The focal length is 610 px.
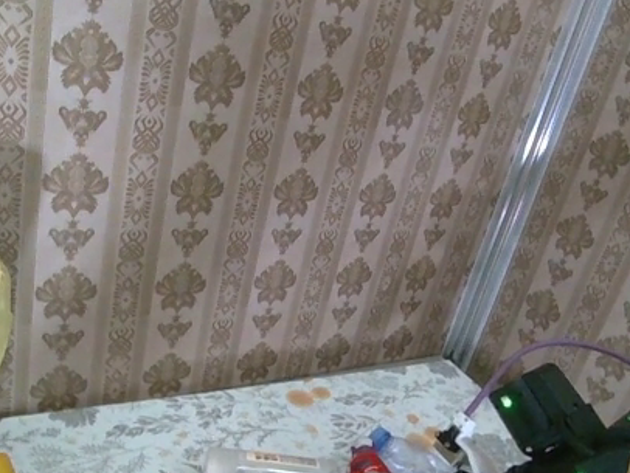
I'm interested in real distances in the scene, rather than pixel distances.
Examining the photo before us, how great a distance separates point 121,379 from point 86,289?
0.490 ft

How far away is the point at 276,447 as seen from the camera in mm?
772

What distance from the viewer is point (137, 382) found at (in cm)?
80.3

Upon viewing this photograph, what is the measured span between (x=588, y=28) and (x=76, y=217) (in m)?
0.782

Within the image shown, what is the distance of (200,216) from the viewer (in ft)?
2.457

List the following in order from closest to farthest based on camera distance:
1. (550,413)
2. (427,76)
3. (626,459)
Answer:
(626,459), (550,413), (427,76)

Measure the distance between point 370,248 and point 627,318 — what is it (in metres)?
0.392

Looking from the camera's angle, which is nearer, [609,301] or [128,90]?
[128,90]

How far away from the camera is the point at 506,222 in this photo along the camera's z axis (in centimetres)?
104.2

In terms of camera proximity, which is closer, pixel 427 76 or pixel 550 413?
pixel 550 413

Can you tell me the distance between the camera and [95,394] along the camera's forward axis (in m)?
0.777

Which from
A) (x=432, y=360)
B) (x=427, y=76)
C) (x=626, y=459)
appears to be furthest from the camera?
(x=432, y=360)

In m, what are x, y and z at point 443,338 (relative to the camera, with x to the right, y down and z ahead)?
(0.240, 0.193, 1.133)

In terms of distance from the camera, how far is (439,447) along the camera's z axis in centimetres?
63.3

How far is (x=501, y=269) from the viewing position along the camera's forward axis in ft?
3.507

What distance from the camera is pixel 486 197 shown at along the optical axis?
3.349ft

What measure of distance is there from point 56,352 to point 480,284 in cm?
71.4

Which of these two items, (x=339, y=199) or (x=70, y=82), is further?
(x=339, y=199)

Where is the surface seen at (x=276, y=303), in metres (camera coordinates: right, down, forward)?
(-0.055, 0.097, 0.876)

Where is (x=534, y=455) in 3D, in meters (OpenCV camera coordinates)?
(0.199, 0.199, 0.543)

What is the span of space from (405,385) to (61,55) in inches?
27.55

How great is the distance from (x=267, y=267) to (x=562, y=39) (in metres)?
0.575

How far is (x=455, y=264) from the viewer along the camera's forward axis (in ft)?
3.458
